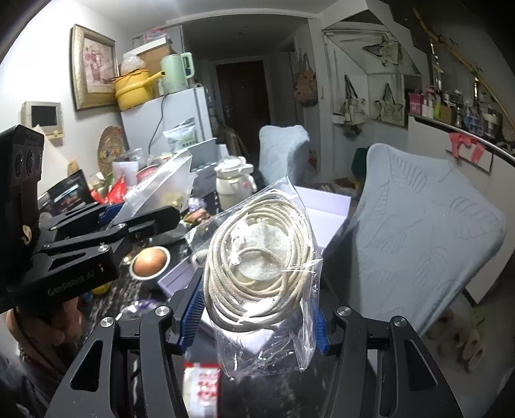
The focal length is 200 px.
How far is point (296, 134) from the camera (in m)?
0.674
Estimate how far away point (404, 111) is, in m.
1.614
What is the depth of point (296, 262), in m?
0.099
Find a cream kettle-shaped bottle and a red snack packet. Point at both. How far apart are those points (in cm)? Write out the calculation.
Cream kettle-shaped bottle: at (235, 182), depth ≈ 52.5 cm
Red snack packet: at (115, 196), depth ≈ 56.5 cm
Gap across the image ≈ 43.1 cm
Depth gap = 56.5 − 52.5 = 4.0 cm
Total distance = √(gap across the image² + depth gap²) = √(43.1² + 4.0²) = 43.3 cm
